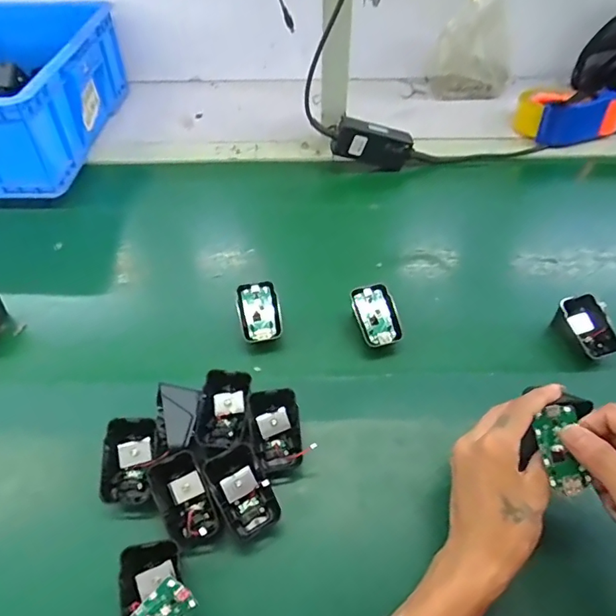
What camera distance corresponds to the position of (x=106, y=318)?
59.6 centimetres

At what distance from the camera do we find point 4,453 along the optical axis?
0.467 m

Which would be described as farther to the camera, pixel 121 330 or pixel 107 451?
pixel 121 330

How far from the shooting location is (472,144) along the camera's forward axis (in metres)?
0.888

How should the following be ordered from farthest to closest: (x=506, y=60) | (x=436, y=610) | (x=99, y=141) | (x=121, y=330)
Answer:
1. (x=506, y=60)
2. (x=99, y=141)
3. (x=121, y=330)
4. (x=436, y=610)

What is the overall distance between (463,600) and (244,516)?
177 mm

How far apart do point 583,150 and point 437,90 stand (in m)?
0.281

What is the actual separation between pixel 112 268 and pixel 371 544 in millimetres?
517

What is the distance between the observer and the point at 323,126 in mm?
689

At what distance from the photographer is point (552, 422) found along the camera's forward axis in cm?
36.1

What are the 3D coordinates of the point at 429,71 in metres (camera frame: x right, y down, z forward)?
(0.227, -0.441, 0.888)

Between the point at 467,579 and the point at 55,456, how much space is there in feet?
1.293

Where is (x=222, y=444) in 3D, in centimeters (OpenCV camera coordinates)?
(-7.9, 12.6, 43.8)

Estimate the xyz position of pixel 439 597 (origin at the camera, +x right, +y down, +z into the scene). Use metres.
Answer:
(0.088, 0.194, 0.319)

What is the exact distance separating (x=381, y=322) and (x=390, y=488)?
6.68 inches

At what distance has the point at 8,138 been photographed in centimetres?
61.0

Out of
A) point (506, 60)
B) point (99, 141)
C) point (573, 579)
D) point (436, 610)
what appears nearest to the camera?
point (436, 610)

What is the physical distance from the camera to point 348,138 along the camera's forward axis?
689 mm

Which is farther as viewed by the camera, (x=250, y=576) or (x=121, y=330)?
(x=121, y=330)

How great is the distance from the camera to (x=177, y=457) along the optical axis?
0.391 m

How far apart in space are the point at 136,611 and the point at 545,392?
33.9cm

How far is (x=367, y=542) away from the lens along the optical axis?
0.407 m
